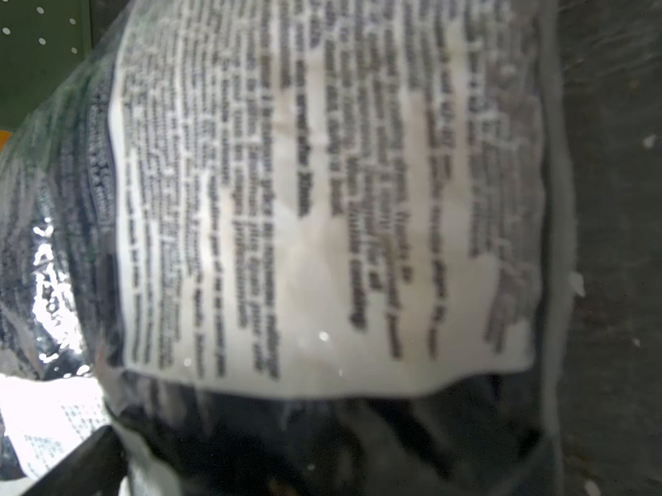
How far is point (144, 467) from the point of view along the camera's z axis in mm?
68

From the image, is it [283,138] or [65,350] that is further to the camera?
[65,350]

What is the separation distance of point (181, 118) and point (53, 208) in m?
0.052

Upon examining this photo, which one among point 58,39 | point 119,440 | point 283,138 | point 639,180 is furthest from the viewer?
point 58,39

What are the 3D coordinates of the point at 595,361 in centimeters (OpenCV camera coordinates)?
(7.4, 3.0, 10.9)

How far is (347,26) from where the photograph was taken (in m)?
0.056

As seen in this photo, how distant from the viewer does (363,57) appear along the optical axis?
5.6 centimetres

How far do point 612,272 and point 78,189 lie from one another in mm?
140

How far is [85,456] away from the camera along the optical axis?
0.241 feet

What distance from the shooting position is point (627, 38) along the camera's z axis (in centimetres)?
10.0

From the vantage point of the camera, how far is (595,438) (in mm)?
110

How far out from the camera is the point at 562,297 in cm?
11.3

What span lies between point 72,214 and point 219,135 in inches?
1.94

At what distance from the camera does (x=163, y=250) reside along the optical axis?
6.3 centimetres

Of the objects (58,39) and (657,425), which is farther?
(58,39)

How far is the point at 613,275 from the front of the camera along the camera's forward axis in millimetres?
105

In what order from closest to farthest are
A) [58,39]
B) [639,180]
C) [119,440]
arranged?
[119,440] < [639,180] < [58,39]

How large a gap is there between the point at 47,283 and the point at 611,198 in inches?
6.12

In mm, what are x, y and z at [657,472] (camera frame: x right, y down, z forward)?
(84, 55, 103)

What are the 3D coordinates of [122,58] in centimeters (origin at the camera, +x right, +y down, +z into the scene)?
(-4.4, -3.7, 6.8)

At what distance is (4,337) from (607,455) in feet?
0.616

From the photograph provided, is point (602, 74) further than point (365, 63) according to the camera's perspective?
Yes

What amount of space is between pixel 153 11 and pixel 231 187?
0.040m
